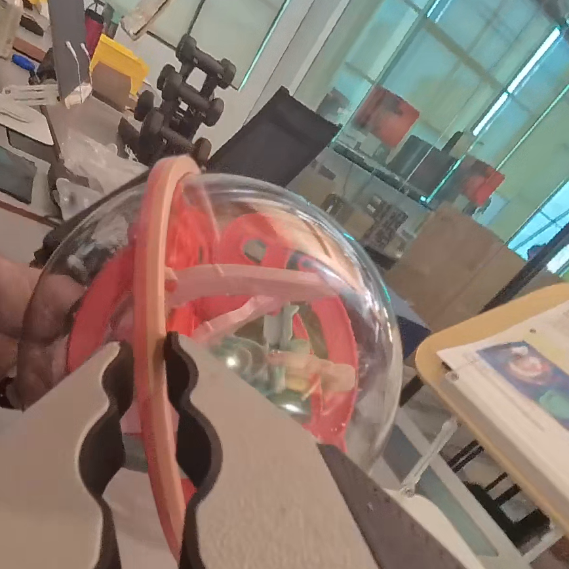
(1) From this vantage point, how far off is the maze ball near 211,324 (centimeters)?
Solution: 16.5 cm
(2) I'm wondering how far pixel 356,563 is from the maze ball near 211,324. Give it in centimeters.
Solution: 10.3 cm
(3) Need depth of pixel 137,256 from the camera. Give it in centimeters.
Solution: 14.3 cm
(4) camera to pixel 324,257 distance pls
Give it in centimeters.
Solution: 19.2 cm
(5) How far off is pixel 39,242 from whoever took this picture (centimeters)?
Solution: 69.9 cm
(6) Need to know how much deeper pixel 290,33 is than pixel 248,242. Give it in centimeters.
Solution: 551.7 cm
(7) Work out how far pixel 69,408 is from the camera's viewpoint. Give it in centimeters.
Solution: 9.3 cm
